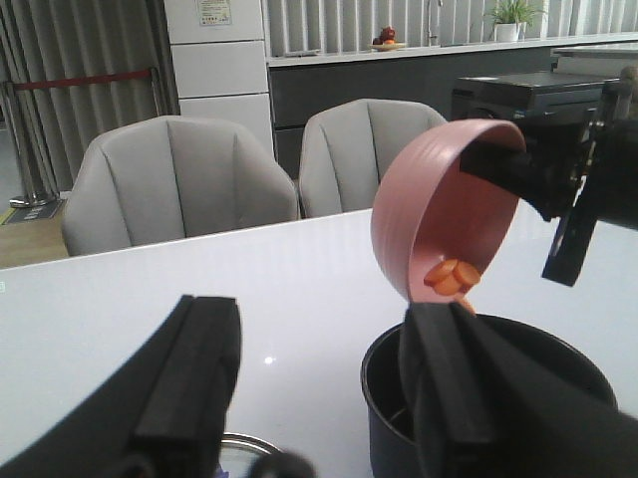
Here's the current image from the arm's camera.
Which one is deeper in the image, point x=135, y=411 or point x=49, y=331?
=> Point x=49, y=331, by depth.
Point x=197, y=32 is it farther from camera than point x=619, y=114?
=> Yep
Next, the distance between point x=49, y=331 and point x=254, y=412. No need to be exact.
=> My estimate is 0.32 m.
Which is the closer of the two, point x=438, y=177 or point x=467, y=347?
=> Should be point x=467, y=347.
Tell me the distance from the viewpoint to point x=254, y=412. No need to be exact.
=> The camera is 0.45 m from point x=254, y=412.
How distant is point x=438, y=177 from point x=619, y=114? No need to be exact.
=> Close to 0.13 m.
